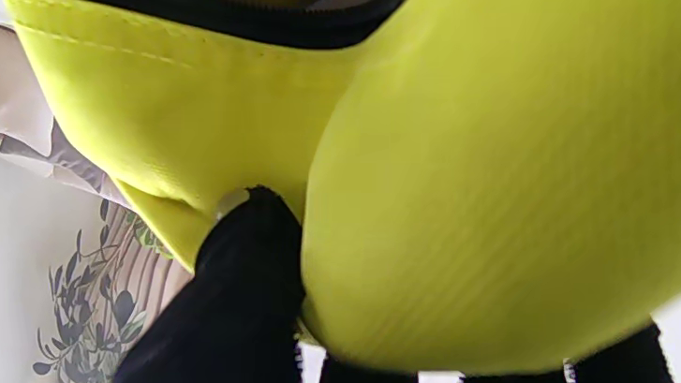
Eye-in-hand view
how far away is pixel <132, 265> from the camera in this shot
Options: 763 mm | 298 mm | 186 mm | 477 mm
763 mm
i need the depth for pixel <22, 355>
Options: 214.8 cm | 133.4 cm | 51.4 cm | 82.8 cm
82.8 cm
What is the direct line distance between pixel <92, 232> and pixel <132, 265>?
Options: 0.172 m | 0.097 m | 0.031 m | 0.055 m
0.097 m
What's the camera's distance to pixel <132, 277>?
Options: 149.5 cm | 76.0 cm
76.0 cm
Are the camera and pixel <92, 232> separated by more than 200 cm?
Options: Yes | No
No
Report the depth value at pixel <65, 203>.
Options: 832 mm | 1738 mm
832 mm
